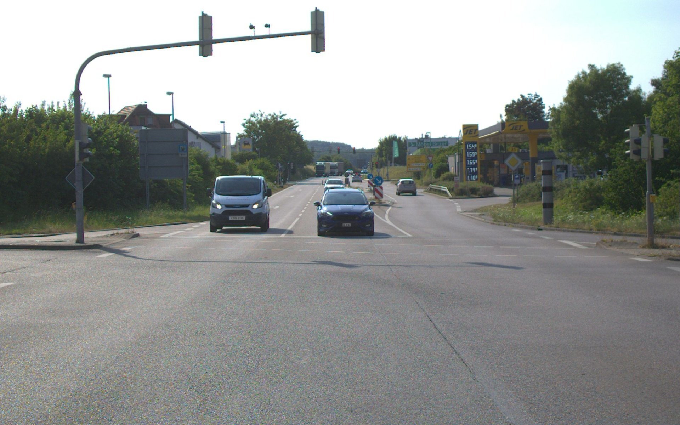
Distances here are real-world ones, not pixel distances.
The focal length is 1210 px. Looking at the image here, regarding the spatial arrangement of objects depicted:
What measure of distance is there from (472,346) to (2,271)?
13.2m

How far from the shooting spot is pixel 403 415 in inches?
328

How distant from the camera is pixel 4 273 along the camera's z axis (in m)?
22.0

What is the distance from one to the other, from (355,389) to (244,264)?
15302 millimetres

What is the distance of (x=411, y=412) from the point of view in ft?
27.9

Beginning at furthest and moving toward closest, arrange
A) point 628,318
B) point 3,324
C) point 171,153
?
point 171,153, point 628,318, point 3,324

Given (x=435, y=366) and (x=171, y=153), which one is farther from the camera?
(x=171, y=153)

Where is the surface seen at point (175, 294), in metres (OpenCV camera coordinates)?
(-2.40, 1.26, 17.95)

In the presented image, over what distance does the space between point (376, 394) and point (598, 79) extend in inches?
2593

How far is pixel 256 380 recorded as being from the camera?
9839 millimetres

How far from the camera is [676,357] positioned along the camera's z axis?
11.3 metres

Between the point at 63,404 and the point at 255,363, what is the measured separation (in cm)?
252

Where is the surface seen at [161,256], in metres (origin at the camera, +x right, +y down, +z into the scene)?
(-3.96, 1.08, 27.23)

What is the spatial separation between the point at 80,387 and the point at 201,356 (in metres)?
2.02

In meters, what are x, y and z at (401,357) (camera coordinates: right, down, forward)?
(0.59, 1.38, 11.22)

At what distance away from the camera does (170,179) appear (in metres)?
69.8

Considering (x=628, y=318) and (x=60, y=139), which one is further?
(x=60, y=139)

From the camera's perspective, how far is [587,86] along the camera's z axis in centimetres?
7187

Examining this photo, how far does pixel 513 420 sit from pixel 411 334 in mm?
4972

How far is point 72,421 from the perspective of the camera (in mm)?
8085

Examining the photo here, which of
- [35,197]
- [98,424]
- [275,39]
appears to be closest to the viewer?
[98,424]

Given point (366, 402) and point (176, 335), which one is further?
point (176, 335)

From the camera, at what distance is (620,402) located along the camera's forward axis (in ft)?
29.0
